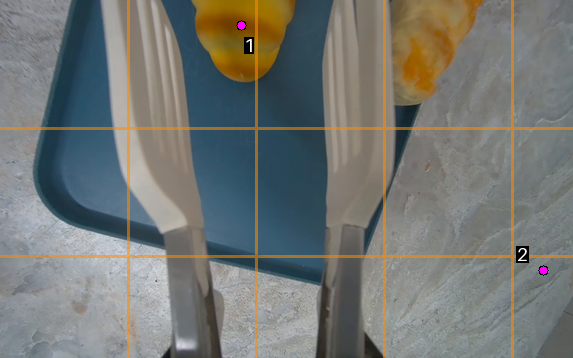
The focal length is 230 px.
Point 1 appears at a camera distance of 0.142 m.
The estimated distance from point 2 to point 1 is 0.467 m.
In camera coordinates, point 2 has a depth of 0.341 m.
